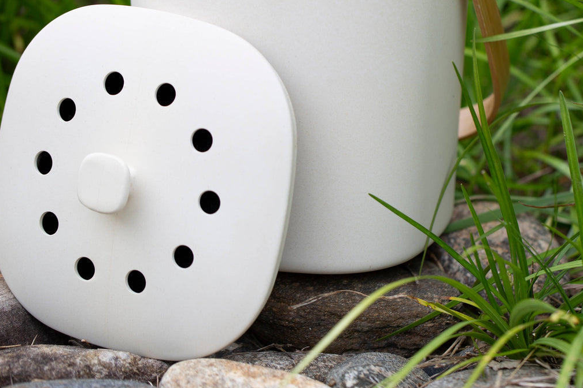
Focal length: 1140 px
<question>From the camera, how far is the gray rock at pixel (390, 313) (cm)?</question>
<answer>The gray rock at pixel (390, 313) sits about 62.1 cm away.</answer>
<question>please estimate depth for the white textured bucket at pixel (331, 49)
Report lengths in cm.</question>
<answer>Roughly 58.5 cm.</answer>
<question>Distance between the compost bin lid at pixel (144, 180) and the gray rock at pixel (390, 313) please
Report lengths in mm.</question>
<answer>Best guess: 154 mm.</answer>
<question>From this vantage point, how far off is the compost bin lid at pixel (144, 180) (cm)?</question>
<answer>It's 57.6 cm away.</answer>
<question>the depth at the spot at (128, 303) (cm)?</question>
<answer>Estimated at 58.1 cm.</answer>
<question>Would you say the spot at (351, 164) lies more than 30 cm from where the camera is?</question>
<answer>Yes</answer>
